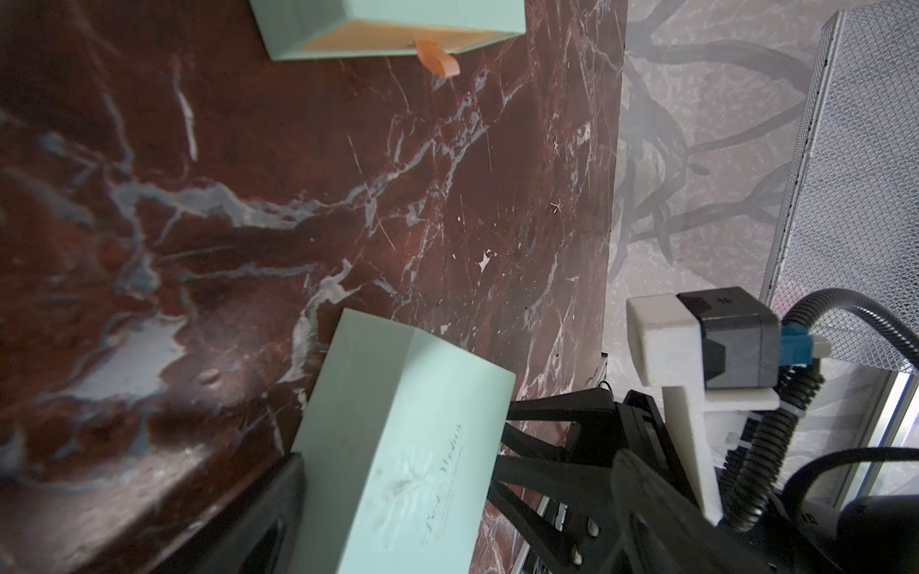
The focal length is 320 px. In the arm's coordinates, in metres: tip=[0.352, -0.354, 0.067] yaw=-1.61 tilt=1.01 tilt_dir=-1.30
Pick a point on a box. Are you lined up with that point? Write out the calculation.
Box: at (398, 447)
Spot straight below the gripper: (418, 448)
Gap right in the image ≈ -0.008 m
Gap up in the image ≈ 0.005 m
Image right, in the arm's axes = (cos(yaw), sin(yaw)) = (cos(-1.61), sin(-1.61)) = (-0.039, -0.999)
Image up, in the arm's axes = (-sin(yaw), cos(yaw)) = (0.999, -0.039)
Move = gap right * image right + gap up * image up = -0.008 * (-0.039, -0.999) + 0.005 * (0.999, -0.039) = (0.005, 0.008) m
Target = tip + move = (0.352, -0.354) + (0.005, 0.008) = (0.357, -0.346) m
Distance to move = sqrt(0.005^2 + 0.008^2) = 0.009 m
Lined up (within 0.02 m)? 0.009 < 0.02, so yes
